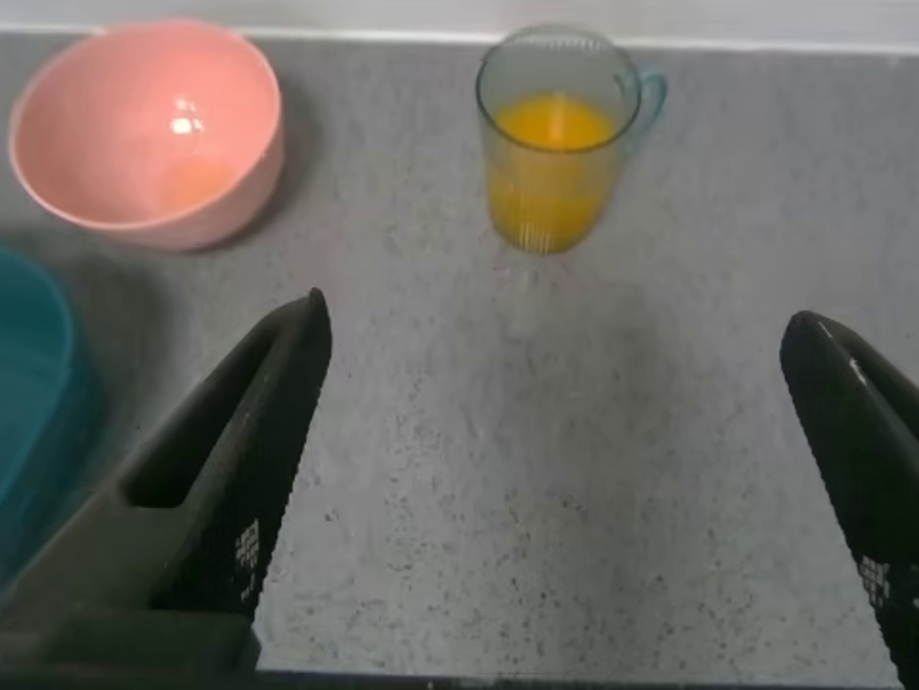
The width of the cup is 8.6 cm.
